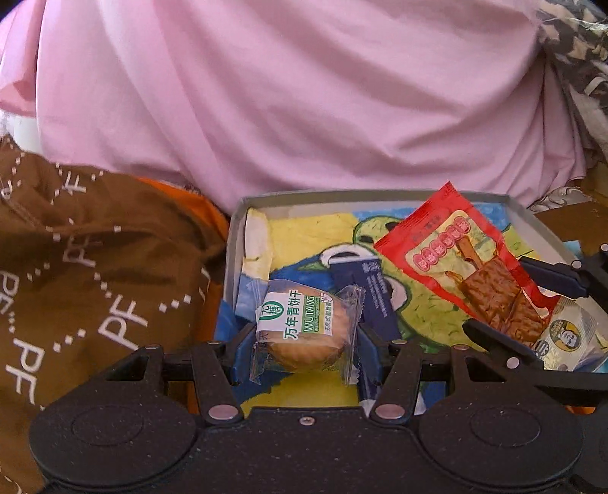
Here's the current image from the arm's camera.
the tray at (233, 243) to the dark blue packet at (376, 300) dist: 12cm
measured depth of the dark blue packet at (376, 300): 21cm
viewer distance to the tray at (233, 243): 22cm
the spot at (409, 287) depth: 23cm
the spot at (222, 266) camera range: 23cm
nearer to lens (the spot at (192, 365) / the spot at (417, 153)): the spot at (192, 365)
